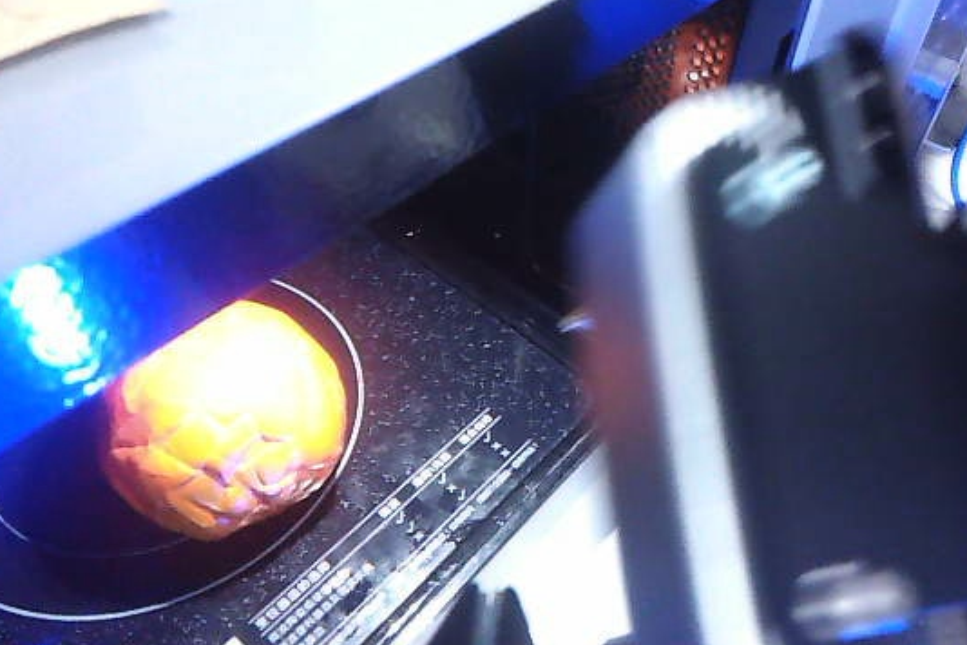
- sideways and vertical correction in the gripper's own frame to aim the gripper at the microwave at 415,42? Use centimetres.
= left 1.5, up 4.9
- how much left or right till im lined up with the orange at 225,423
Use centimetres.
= left 9.5
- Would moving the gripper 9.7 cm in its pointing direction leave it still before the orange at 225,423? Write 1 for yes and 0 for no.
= 1
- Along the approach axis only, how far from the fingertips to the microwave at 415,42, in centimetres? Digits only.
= 6.2
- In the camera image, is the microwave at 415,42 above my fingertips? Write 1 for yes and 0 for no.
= 1
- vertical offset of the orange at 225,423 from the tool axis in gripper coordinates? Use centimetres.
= down 8.0
